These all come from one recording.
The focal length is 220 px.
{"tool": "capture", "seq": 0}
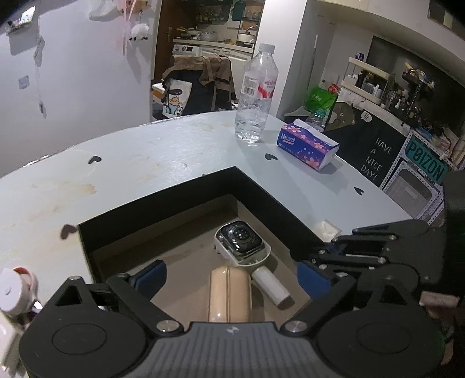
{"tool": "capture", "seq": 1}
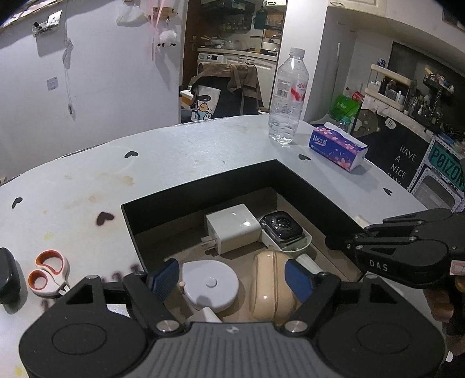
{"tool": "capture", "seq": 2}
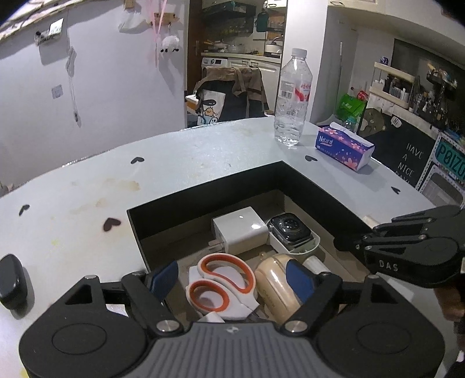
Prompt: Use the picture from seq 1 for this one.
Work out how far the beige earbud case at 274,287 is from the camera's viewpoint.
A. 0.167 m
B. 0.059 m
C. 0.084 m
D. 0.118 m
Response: A

